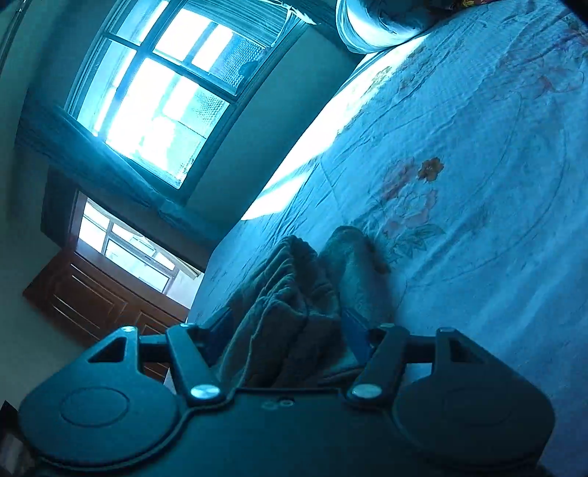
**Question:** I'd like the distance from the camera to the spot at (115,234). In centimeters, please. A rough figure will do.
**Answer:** Approx. 380 cm

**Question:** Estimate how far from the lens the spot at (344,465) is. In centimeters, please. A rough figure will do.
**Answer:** Approx. 4 cm

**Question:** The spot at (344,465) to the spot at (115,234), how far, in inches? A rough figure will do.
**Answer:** Approx. 185 in

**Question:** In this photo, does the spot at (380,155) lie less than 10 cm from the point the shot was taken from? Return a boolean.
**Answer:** False

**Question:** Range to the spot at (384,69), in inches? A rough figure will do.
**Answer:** Approx. 23 in

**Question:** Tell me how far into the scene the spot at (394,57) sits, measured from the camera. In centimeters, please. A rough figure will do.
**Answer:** Approx. 56 cm

